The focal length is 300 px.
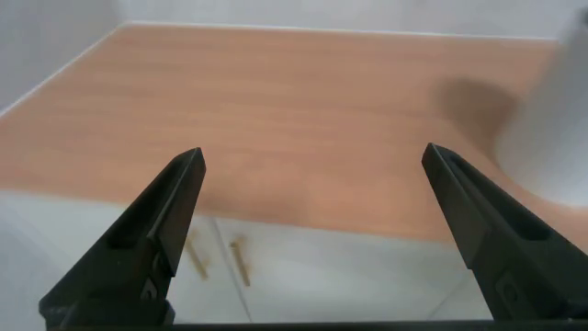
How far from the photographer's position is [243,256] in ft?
1.627

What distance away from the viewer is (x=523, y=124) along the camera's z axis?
395 millimetres

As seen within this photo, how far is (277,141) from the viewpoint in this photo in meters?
0.480

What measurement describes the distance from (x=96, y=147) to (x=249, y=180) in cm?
26.7

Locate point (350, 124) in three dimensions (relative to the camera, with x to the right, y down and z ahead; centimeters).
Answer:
(9.5, -7.8, 51.1)

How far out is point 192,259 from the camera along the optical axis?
0.537 meters

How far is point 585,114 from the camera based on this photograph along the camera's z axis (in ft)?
1.007

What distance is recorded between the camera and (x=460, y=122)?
1.703 feet

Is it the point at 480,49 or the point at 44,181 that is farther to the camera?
the point at 480,49

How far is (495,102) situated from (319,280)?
0.472m

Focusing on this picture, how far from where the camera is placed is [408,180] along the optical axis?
42.3cm

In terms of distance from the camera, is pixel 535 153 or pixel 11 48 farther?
pixel 11 48

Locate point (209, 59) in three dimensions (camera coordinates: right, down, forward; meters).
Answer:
(-0.195, -0.251, 0.672)

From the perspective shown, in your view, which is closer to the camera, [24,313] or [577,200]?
[577,200]

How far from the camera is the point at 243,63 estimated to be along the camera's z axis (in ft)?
2.160

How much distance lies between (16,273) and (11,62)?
1.415 feet

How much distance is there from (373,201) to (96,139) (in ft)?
1.484
